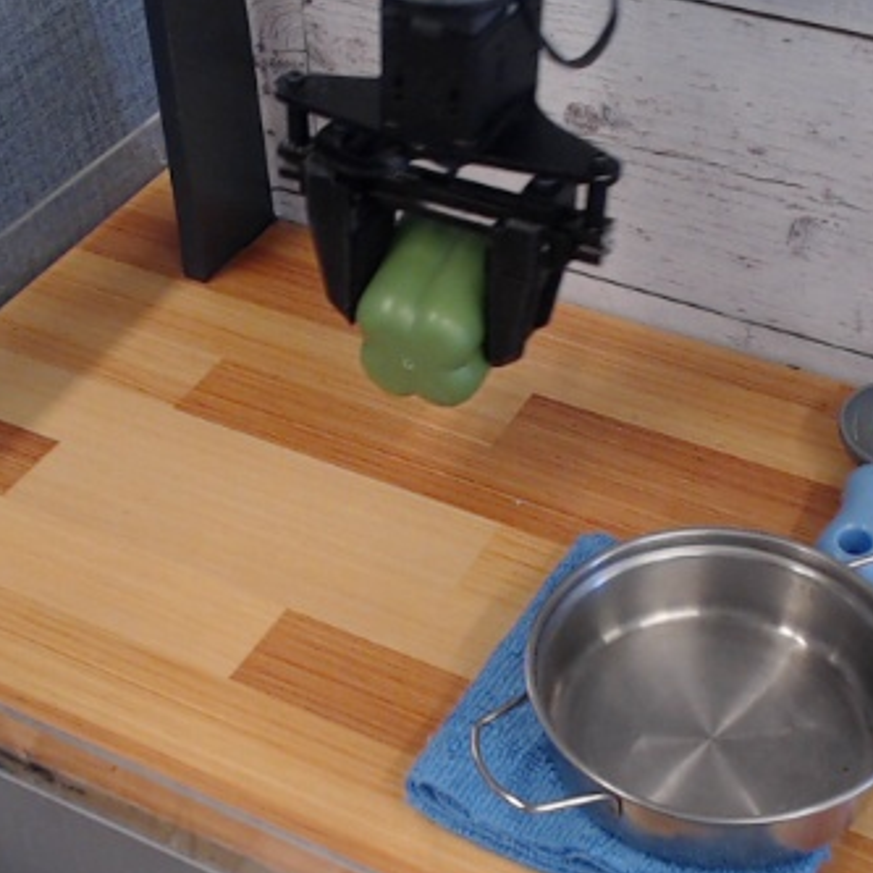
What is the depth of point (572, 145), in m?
0.43
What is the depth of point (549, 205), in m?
0.43
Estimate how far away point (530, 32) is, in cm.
43.9
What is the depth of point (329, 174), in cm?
44.9
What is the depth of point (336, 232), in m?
0.46
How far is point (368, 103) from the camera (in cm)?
44.4
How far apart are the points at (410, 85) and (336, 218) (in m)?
0.05
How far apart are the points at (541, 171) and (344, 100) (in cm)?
6.3
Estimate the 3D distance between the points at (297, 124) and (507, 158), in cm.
6.9
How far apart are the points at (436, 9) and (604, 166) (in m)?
0.06
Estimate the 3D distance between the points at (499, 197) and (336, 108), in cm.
5.1
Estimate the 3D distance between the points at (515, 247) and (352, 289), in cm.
6.3
